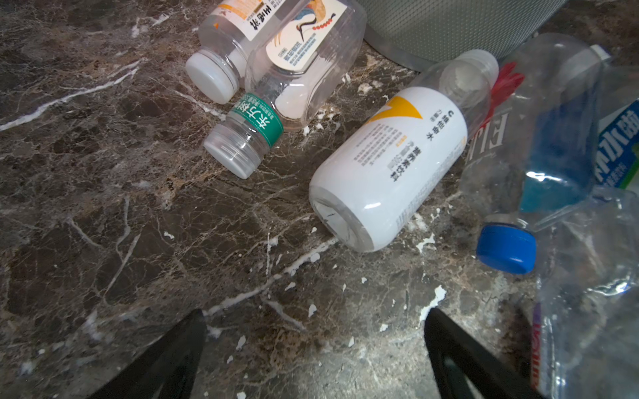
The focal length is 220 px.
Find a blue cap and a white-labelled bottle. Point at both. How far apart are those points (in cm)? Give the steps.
Blue cap: pixel (507, 245), depth ~ 14.5 cm
White-labelled bottle: pixel (373, 182), depth ~ 12.7 cm
Difference across the image ~ 9.9 cm
Depth difference = 14.5 - 12.7 = 1.8 cm
Distance = sqrt(difference across the image**2 + depth difference**2) = sqrt(9.9**2 + 1.8**2) = 10.1 cm
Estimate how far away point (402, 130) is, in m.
0.14
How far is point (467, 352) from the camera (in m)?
0.07
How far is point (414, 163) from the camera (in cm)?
13.2
